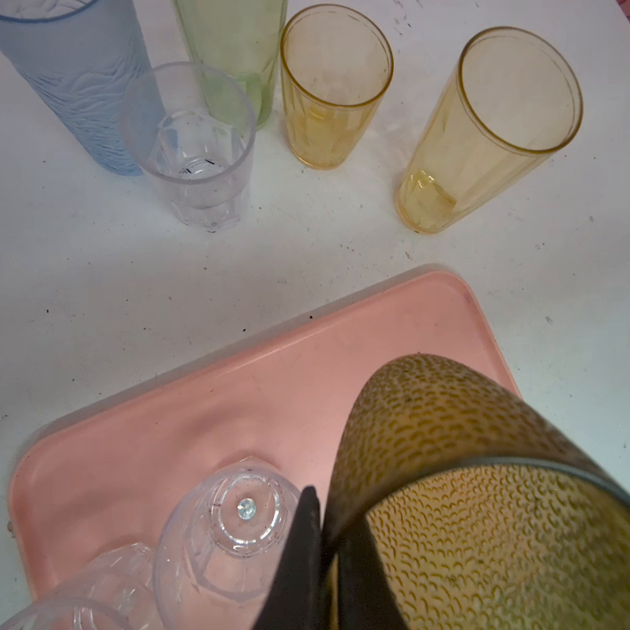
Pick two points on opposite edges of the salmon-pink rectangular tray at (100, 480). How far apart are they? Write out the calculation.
Physical span ~ 38.5 cm
Edge pixels: (17, 541), (492, 336)
Span in pixels = sqrt((492 - 17)**2 + (541 - 336)**2) = 517 px
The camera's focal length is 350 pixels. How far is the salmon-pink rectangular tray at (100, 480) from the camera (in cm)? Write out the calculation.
Depth = focal length * physical span / span in pixels = 350 * 38.5 / 517 = 26.1 cm
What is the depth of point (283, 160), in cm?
33.1
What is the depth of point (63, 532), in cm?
24.3
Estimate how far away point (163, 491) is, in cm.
25.8
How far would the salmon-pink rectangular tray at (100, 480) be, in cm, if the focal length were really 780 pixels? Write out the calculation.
Depth = focal length * physical span / span in pixels = 780 * 38.5 / 517 = 58.1 cm
